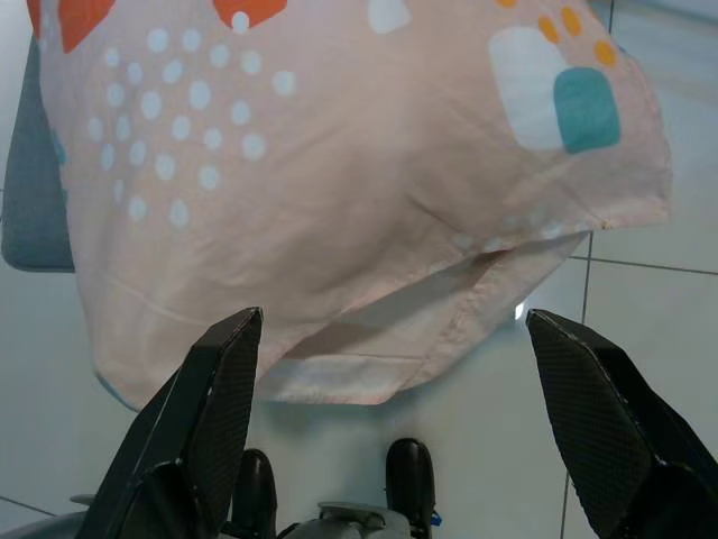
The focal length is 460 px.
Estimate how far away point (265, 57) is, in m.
0.266
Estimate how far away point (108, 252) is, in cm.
28.1
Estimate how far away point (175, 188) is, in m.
0.265
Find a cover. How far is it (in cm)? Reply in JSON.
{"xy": [387, 355], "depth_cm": 40.4}
